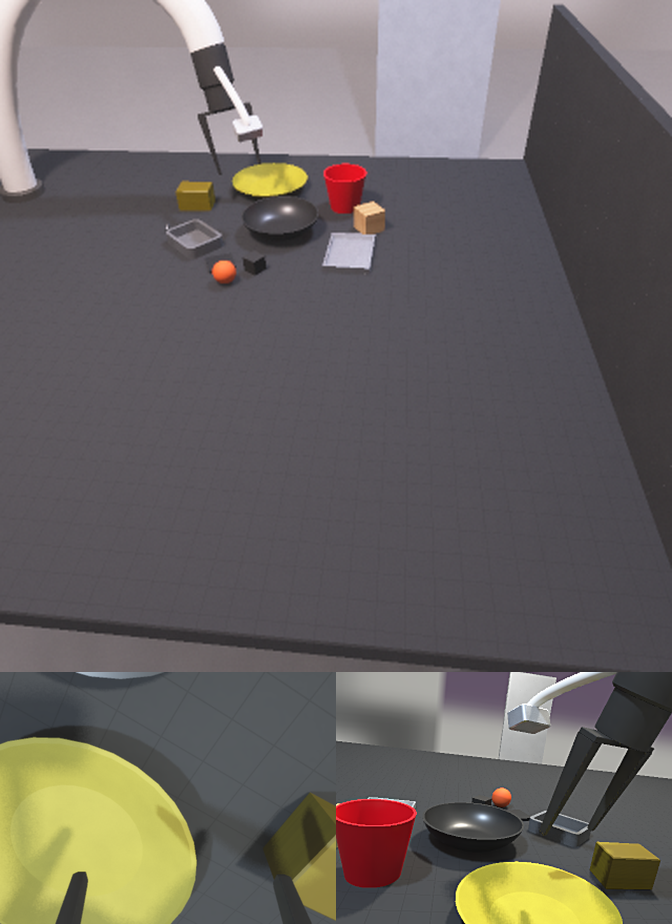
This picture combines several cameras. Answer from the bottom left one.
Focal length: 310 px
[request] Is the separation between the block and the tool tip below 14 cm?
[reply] yes
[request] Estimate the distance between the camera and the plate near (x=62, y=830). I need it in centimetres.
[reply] 21.2 cm
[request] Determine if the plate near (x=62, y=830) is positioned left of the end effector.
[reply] yes
